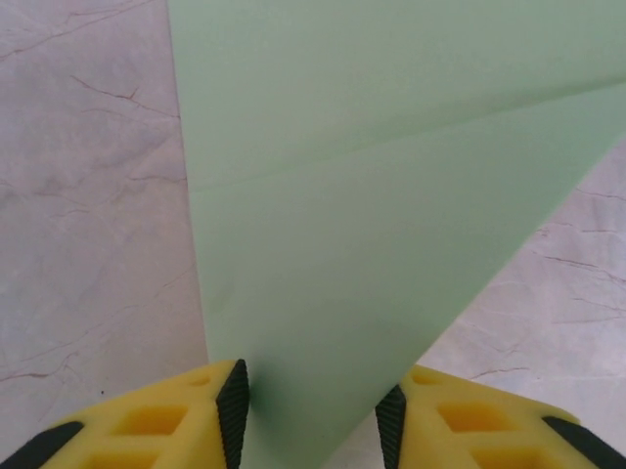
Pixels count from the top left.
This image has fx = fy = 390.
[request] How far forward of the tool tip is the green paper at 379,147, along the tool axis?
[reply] That'd be 37mm.
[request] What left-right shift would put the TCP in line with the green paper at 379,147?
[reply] Looks like 19mm to the right.
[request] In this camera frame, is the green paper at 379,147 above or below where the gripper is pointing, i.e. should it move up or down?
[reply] Camera frame says up.
